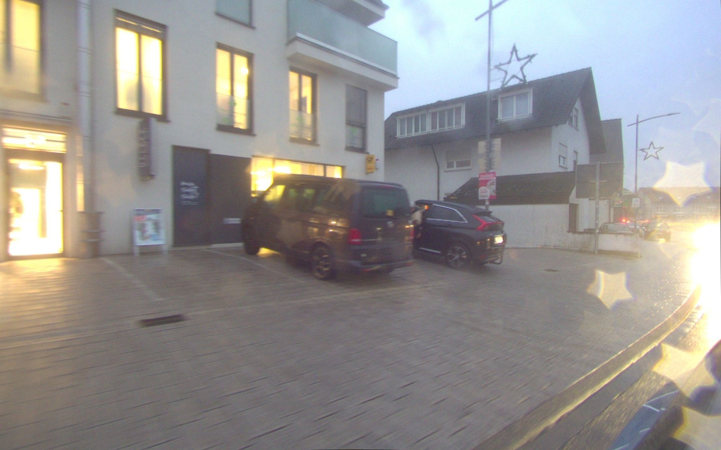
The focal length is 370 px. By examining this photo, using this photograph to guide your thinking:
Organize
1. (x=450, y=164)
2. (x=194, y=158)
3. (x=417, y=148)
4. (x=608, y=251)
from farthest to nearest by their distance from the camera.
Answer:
1. (x=417, y=148)
2. (x=450, y=164)
3. (x=608, y=251)
4. (x=194, y=158)

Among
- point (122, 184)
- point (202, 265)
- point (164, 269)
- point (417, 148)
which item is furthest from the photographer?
point (417, 148)

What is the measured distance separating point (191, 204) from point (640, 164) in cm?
2858

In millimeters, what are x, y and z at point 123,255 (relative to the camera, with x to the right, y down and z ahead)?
(-5632, 826, 9031)

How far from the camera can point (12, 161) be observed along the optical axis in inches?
313

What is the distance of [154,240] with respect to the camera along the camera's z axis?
9.14 metres

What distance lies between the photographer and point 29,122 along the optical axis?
8.02 meters

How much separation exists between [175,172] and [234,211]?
1912 mm

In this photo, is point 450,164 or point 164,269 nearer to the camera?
point 164,269

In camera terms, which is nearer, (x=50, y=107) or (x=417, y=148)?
(x=50, y=107)

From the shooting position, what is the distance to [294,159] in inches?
505

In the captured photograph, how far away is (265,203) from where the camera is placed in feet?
29.5

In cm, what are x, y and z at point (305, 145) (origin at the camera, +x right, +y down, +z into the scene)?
(-172, -251, 1294)

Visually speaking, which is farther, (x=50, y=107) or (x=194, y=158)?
(x=194, y=158)

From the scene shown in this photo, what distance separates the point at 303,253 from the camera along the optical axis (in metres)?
7.76

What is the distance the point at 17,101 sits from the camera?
25.9 ft

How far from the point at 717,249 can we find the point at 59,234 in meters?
30.7

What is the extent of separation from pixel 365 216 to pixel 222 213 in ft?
19.2

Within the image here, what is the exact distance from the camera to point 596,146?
93.5 feet

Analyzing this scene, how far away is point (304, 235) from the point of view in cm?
761

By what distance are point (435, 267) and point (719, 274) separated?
927 cm

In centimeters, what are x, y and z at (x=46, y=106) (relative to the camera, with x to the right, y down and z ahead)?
(-682, -242, 822)

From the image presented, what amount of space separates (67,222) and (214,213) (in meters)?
3.39
